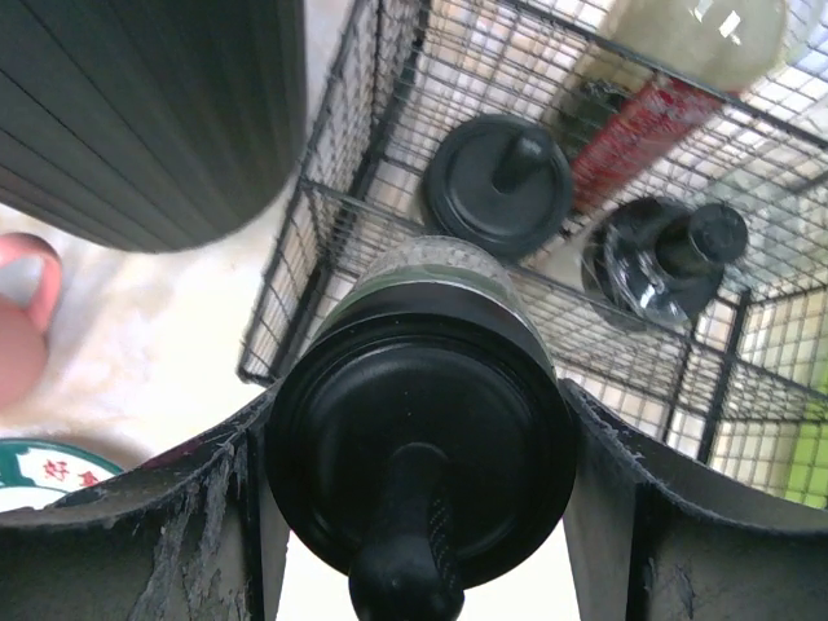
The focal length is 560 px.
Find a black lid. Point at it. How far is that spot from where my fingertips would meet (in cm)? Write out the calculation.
Where the fingertips would meet: at (430, 391), depth: about 14.9 cm
Black lid: at (496, 181), depth: about 21.7 cm
Ahead = object depth - fingertip depth = 21.7 - 14.9 = 6.8 cm
Right of the fingertips: about 2.4 cm
Down from the fingertips: about -7.2 cm
Straight-line distance = sqrt(ahead^2 + right^2 + down^2) = sqrt(6.8^2 + 2.4^2 + (-7.2)^2) = 10.2 cm
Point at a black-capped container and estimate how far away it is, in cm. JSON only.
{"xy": [419, 432], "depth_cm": 10.5}
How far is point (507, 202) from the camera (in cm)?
22.1
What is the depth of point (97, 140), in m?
0.19
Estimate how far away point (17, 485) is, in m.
0.30
